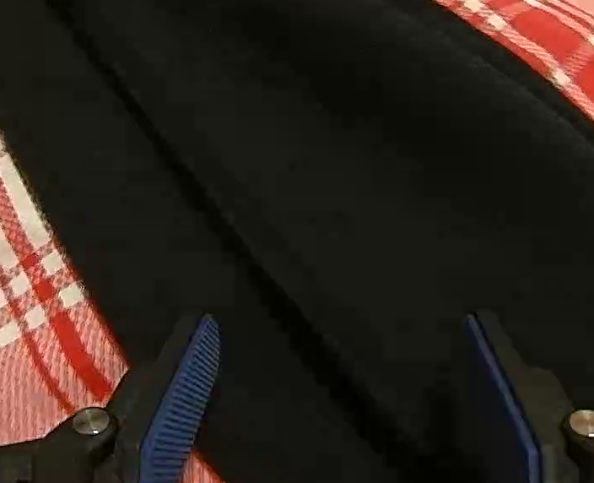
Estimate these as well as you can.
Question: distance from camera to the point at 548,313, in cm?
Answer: 13.5 cm.

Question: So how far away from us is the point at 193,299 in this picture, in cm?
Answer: 14.1 cm.

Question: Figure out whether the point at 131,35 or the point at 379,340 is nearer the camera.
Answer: The point at 379,340.

